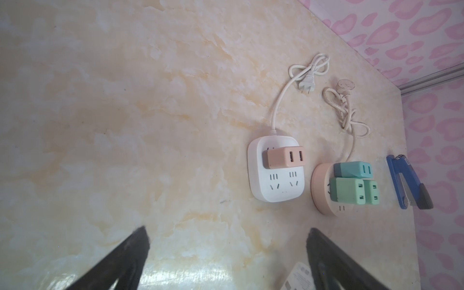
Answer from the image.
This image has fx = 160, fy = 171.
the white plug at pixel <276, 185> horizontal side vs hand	right
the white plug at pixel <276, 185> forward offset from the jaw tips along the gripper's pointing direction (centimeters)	13.6
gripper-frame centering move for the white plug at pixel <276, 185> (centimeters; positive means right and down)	8.1, 7.8
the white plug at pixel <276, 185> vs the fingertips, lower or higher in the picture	higher
